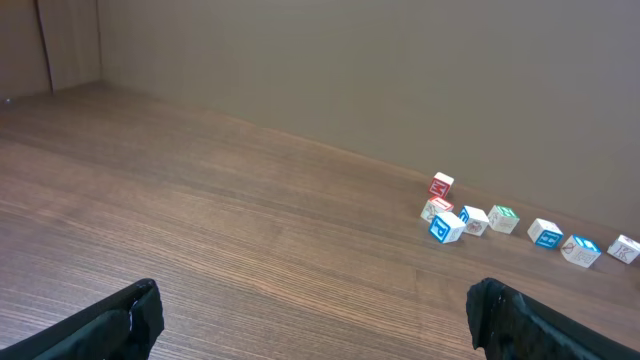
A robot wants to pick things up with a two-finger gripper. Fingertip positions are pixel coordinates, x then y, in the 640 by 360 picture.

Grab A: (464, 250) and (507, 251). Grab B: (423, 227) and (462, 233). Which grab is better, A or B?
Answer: B

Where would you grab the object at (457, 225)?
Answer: [[426, 236], [471, 239]]

